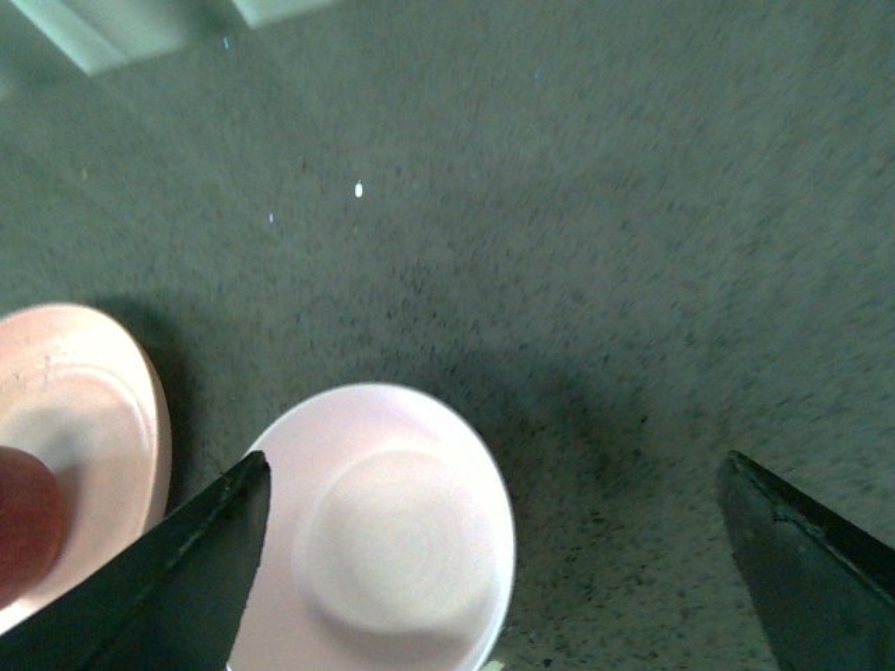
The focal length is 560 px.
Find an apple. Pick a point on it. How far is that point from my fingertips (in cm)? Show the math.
Where the fingertips would meet: pixel (491, 467), depth ≈ 10.0 cm
Apple: pixel (32, 503), depth ≈ 27.0 cm
Ahead = object depth - fingertip depth = 27.0 - 10.0 = 17.0 cm
Right of the fingertips ≈ -21.1 cm
Down from the fingertips ≈ 5.7 cm
Distance = √(ahead² + right² + down²) = √(17.0² + (-21.1)² + 5.7²) = 27.7 cm
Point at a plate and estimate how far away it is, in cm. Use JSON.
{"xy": [81, 399], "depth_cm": 31.8}
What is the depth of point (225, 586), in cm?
8.4
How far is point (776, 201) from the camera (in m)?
0.244
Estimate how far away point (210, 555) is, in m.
0.078
